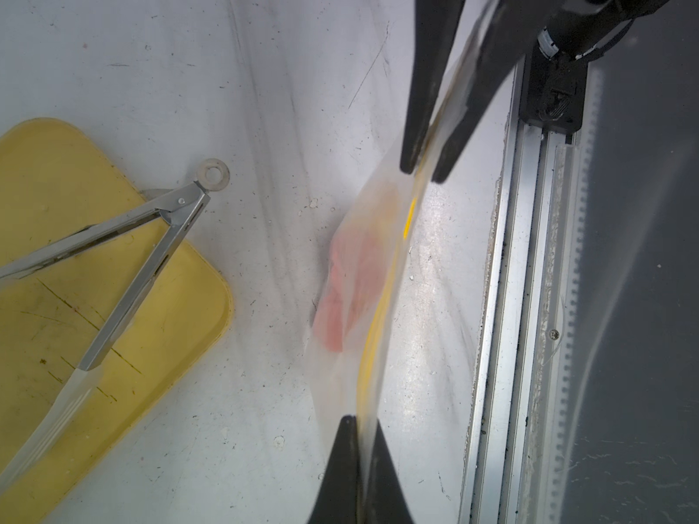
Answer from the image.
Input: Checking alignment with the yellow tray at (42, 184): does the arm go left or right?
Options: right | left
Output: left
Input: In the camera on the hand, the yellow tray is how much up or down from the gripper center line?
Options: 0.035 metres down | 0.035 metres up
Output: 0.035 metres up
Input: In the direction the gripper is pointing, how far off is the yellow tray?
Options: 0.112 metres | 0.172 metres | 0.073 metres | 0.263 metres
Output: 0.172 metres
